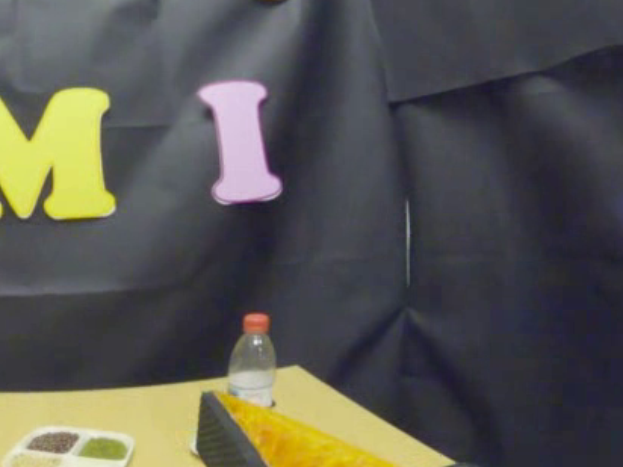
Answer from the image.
The distance from the camera to the surface at (235, 112) comes out to 1088 millimeters.
In this image, the depth of the surface at (18, 330) is roughly 843 millimeters.
The surface at (64, 9) is at a depth of 877 millimeters.
Checking the surface at (404, 386) against the surface at (170, 97), the one with less depth is the surface at (170, 97).
The camera is separated from the surface at (269, 286) by 1159 millimeters.
